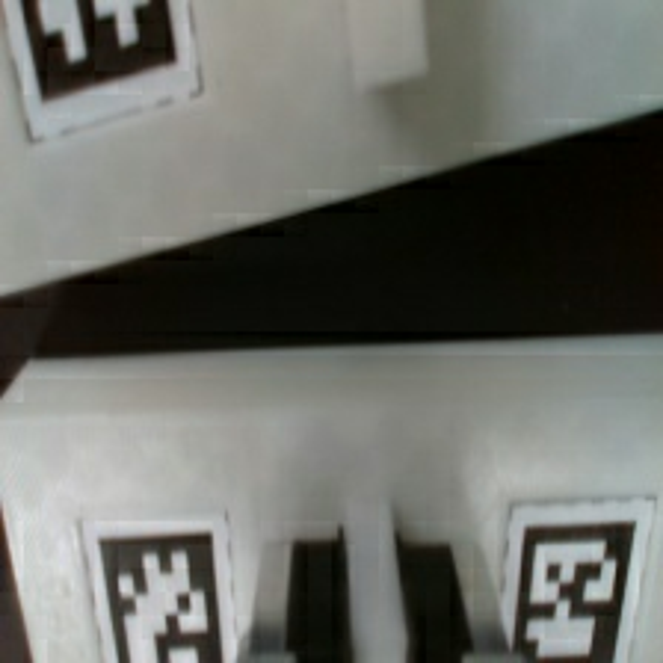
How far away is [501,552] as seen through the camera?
0.079m

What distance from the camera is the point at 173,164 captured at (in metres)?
0.068

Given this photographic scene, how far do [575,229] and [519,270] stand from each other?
10 millimetres

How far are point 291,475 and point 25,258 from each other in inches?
1.75

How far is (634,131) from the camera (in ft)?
0.253

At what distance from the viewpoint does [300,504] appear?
0.253 ft

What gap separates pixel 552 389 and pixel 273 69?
1.99 inches

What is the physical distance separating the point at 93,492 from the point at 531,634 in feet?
0.249

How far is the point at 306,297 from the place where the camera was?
0.084 metres

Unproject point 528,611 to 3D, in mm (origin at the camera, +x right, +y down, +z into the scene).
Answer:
(33, 28, 82)

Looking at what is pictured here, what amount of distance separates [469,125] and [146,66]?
0.045 metres

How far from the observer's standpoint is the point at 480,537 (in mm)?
78

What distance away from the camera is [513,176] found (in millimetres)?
79

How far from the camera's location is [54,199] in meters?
0.069

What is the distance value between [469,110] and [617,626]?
58 millimetres

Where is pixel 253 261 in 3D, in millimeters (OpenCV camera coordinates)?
(-15, -6, 83)

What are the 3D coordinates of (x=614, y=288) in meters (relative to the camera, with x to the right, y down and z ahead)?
(0.050, -0.004, 0.084)

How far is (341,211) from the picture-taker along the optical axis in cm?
8.0
